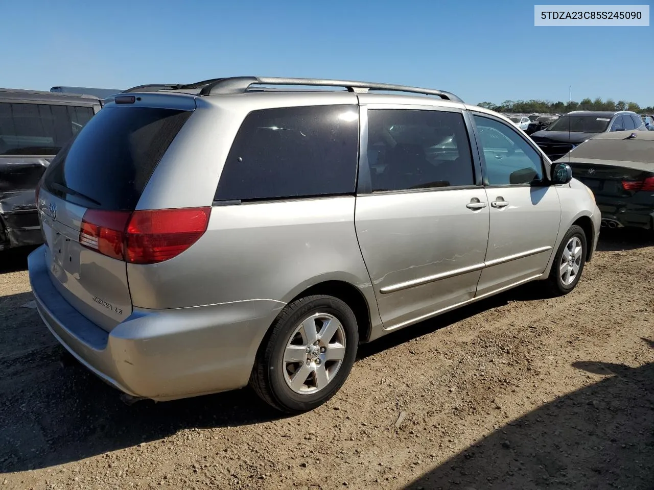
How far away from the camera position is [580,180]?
24.1 ft

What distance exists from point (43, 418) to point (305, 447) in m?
1.48

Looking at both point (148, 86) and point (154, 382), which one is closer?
point (154, 382)

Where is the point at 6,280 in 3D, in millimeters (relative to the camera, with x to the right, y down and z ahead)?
(-3210, 356, 5371)

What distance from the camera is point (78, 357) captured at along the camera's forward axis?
2803 millimetres

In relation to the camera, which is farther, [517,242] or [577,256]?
[577,256]

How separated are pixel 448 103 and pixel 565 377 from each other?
2098mm

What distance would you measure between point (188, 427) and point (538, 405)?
6.81ft

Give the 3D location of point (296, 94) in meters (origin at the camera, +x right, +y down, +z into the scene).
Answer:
(-0.18, -0.86, 3.06)

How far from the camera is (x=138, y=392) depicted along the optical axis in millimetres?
2561

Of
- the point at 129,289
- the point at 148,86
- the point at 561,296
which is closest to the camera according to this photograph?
the point at 129,289

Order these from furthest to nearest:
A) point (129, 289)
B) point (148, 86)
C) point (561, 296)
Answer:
point (561, 296)
point (148, 86)
point (129, 289)

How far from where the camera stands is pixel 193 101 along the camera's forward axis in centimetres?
275

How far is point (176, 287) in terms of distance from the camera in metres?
2.47

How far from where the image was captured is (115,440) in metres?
2.84

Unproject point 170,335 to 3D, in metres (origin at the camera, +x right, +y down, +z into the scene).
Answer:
(-0.73, 0.42, 2.49)

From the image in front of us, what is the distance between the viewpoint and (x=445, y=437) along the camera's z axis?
295 cm

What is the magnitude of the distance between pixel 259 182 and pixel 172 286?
0.70m

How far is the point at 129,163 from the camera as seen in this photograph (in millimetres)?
2662

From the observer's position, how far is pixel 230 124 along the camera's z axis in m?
2.71

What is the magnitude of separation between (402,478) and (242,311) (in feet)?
3.71

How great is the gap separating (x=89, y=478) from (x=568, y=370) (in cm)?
304
